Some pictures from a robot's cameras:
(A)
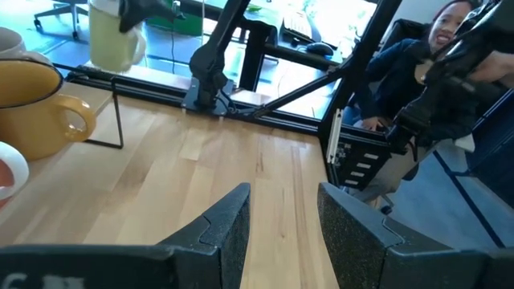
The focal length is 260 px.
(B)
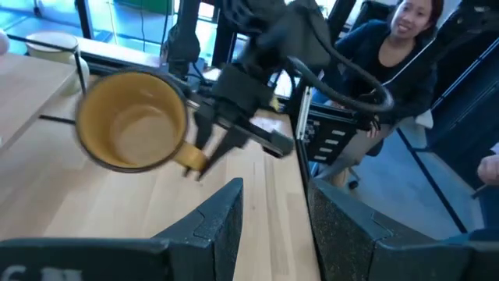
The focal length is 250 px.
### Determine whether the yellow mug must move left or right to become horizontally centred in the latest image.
right

